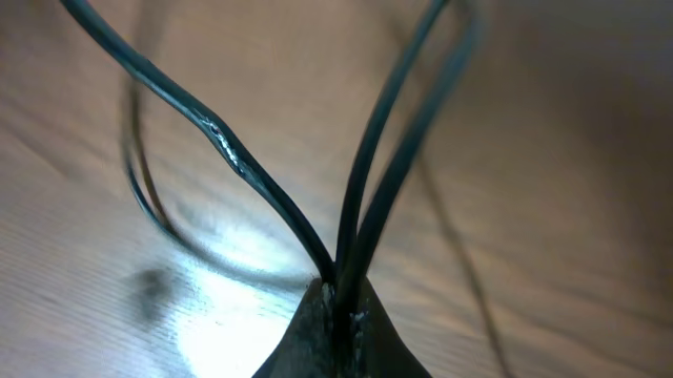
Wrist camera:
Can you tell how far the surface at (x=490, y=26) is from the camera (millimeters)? About 189 mm
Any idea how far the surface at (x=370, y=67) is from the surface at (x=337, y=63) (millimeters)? About 19 mm
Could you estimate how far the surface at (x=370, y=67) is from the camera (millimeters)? About 194 mm
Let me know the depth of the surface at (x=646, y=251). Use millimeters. About 196 mm
